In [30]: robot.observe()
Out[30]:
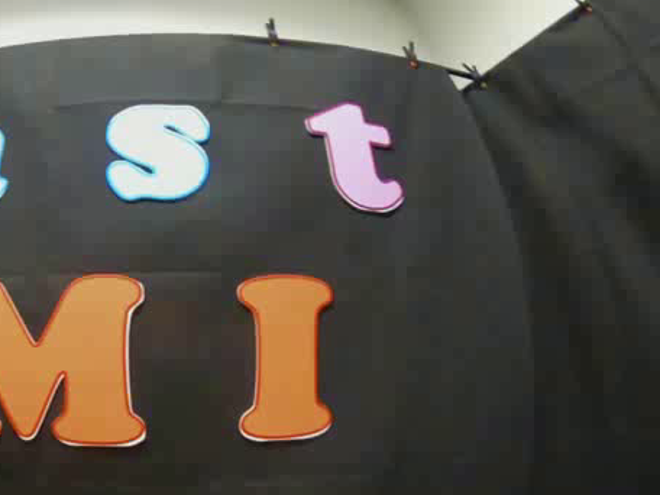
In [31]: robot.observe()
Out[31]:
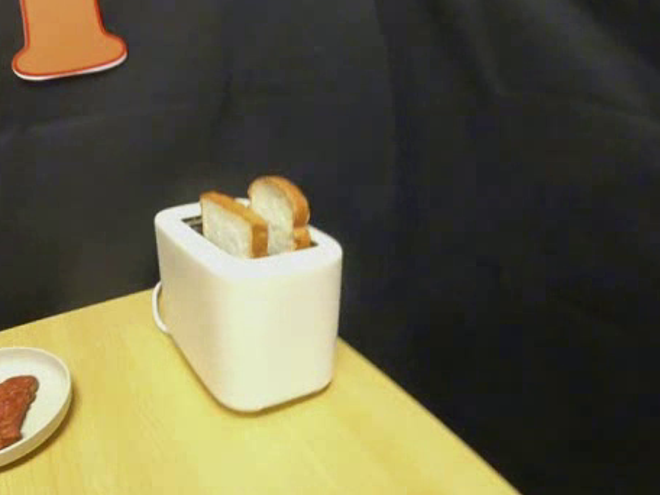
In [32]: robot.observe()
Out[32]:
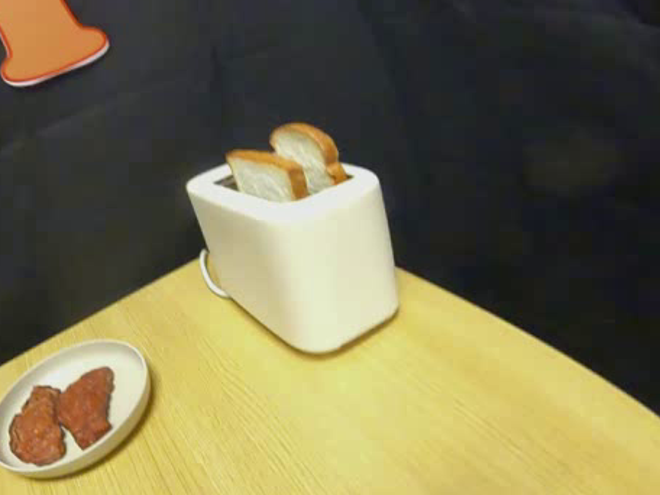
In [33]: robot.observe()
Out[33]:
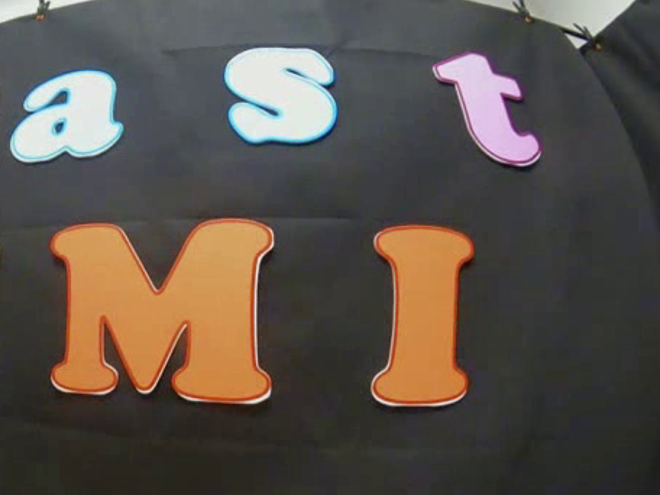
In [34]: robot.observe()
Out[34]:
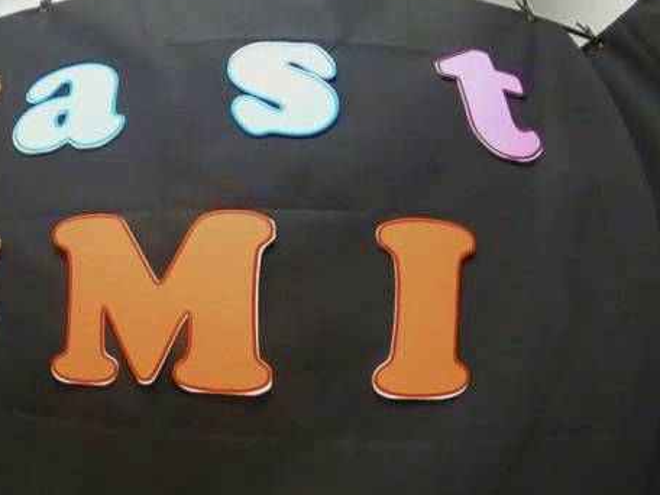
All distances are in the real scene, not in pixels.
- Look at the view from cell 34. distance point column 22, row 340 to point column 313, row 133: 63.9 centimeters
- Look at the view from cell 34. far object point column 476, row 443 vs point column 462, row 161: point column 462, row 161
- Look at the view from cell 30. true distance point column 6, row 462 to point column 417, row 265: 83.3 centimeters
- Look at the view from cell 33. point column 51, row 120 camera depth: 74.2 centimeters
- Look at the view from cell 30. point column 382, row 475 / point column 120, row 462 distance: 45.6 centimeters
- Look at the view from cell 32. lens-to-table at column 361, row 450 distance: 31.1 centimeters
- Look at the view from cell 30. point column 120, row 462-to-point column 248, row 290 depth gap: 16.4 centimeters
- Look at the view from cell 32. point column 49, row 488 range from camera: 30.0 centimeters
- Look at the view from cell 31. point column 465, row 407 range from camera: 77.3 centimeters
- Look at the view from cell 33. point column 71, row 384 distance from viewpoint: 63.2 centimeters
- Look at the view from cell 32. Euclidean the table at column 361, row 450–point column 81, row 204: 51.3 centimeters
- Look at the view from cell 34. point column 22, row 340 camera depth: 64.0 centimeters
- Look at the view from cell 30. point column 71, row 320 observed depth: 64.3 centimeters
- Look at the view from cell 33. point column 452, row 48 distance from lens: 86.9 centimeters
